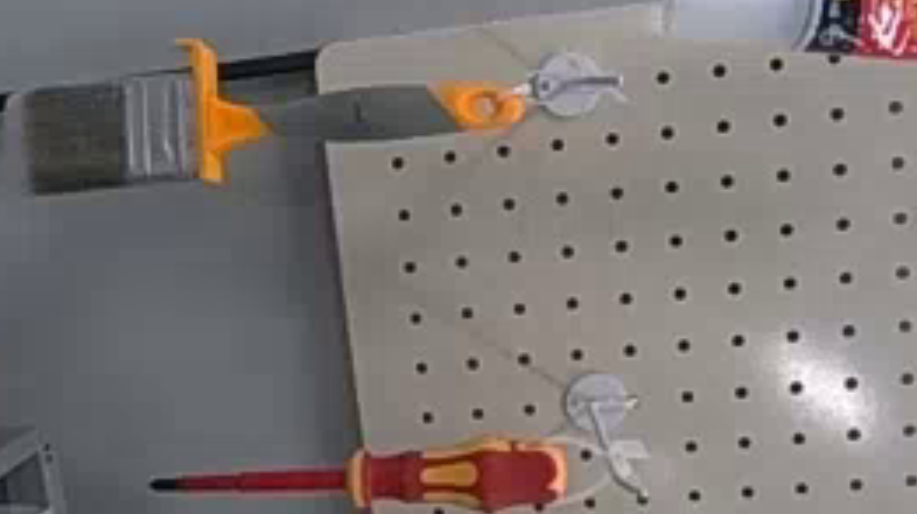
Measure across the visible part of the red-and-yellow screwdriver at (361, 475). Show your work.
Physical size ≈ 15.8 cm
Endpoints: (232, 475), (565, 475)
Apparent size = 565 - 232 = 333 px
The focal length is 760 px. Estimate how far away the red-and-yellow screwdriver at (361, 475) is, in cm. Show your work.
Depth = focal length · physical size / apparent size = 760 · 15.8 / 333 = 36.1 cm
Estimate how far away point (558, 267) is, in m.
0.417
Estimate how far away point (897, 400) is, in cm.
40.7
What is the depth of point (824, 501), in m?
0.418
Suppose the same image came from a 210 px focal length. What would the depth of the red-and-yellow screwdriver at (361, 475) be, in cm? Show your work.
Depth = focal length · physical size / apparent size = 210 · 15.8 / 333 = 10.0 cm
